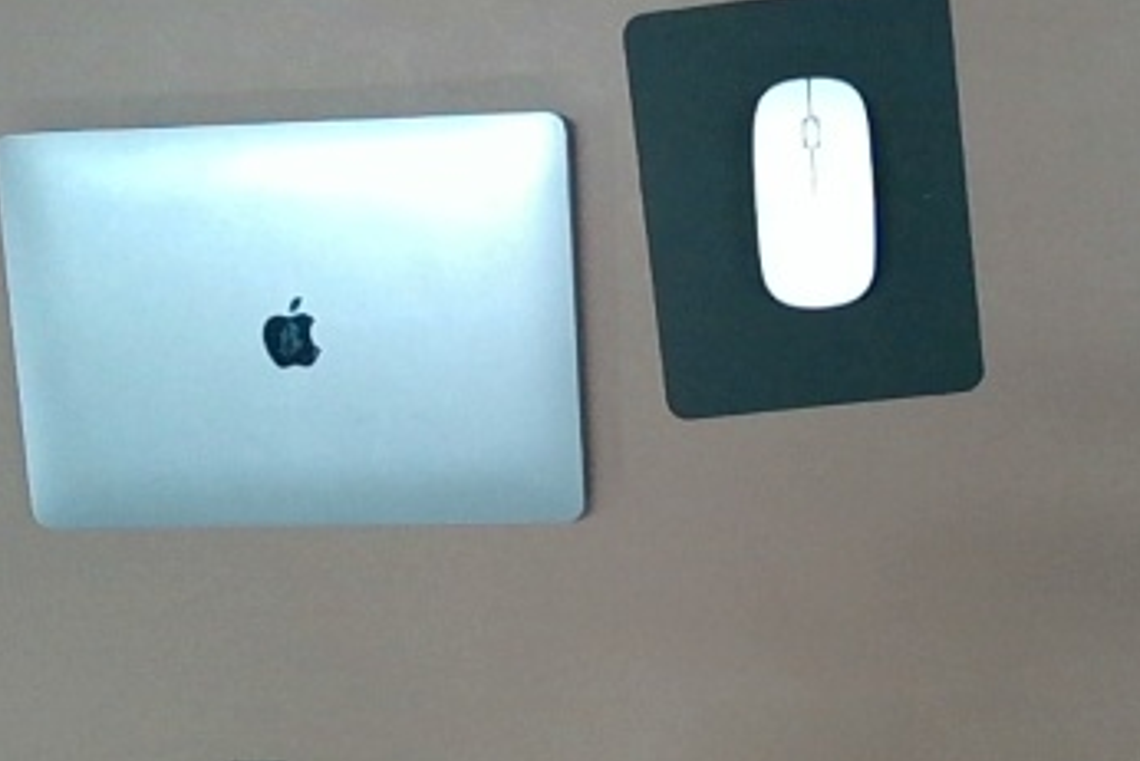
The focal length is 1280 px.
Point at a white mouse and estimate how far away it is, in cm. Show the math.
Pixel: (812, 143)
Edges: (808, 77), (820, 307)
Span in pixels = sqrt((820 - 808)^2 + (307 - 77)^2) = 230 px
Actual span ≈ 11.4 cm
Distance from the camera = focal length * actual span / span in pixels = 1280 * 11.4 / 230 = 63.4 cm
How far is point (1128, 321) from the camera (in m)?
0.649
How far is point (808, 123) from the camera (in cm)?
62.9
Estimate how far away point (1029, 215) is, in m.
0.645
